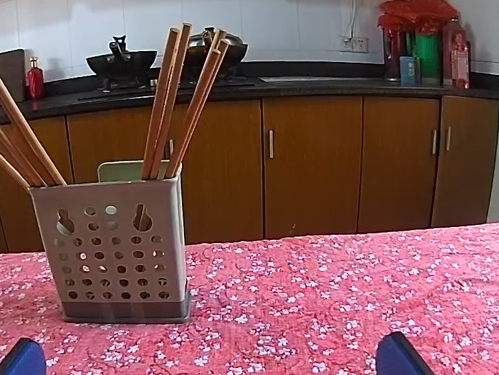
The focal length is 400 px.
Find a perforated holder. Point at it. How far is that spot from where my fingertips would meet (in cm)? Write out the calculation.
Where the fingertips would meet: at (214, 334), depth ≈ 12.9 cm
Perforated holder: at (113, 234), depth ≈ 33.5 cm
Ahead = object depth − fingertip depth = 33.5 − 12.9 = 20.6 cm
Right of the fingertips ≈ -8.5 cm
Down from the fingertips ≈ -2.8 cm
Total distance = √(ahead² + right² + down²) = √(20.6² + (-8.5)² + (-2.8)²) = 22.5 cm
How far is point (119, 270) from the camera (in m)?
0.35
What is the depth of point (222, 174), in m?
1.54
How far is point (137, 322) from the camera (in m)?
0.37
